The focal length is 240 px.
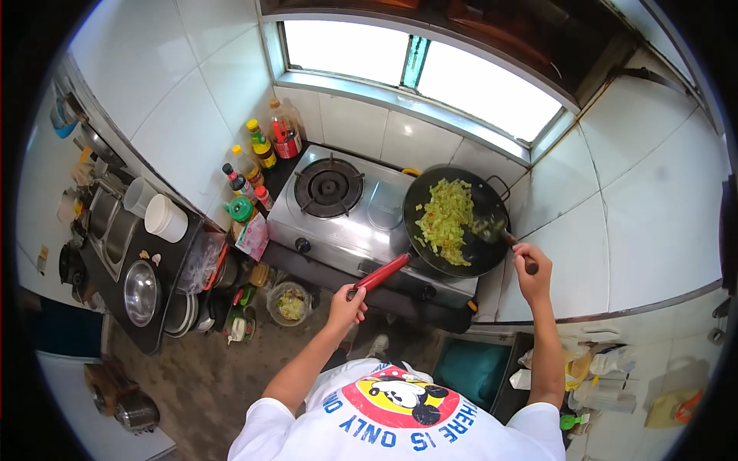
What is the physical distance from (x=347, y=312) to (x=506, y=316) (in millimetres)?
490

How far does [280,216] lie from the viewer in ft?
2.39

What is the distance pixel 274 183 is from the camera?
90.2 cm

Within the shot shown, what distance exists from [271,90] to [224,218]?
0.51 meters

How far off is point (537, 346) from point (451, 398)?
21.4 centimetres

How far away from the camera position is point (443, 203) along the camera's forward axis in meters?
0.71

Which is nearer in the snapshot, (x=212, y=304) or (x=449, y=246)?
(x=449, y=246)

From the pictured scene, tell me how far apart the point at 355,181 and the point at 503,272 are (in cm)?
56.1

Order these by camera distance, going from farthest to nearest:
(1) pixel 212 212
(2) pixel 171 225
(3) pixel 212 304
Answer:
(3) pixel 212 304, (1) pixel 212 212, (2) pixel 171 225

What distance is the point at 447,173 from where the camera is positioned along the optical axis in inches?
28.69

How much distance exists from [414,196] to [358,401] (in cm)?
55.9

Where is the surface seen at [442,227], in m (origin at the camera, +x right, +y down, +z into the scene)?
(0.198, -0.019, 0.696)

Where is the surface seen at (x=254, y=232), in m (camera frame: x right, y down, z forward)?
(-0.390, -0.006, 0.681)

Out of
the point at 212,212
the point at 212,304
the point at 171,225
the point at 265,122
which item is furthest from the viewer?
the point at 212,304

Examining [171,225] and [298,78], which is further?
[298,78]

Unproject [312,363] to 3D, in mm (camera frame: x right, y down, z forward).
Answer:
(-126, 251, 398)

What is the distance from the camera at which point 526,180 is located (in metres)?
0.65

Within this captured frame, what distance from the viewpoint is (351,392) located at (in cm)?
25.0

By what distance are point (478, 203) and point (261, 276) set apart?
1.13 metres

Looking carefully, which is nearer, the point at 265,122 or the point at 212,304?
the point at 265,122

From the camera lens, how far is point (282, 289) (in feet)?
4.04

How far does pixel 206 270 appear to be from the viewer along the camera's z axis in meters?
0.71

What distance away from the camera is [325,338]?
0.41m
